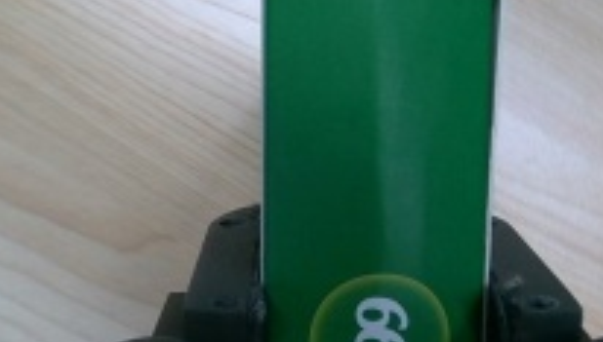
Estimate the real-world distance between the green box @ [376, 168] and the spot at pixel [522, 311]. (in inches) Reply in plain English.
The actual distance between the green box @ [376, 168] and the spot at pixel [522, 311] is close to 1 inch.
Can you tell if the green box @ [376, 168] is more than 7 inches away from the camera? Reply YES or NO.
NO.
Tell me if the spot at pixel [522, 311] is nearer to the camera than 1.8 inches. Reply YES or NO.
NO.
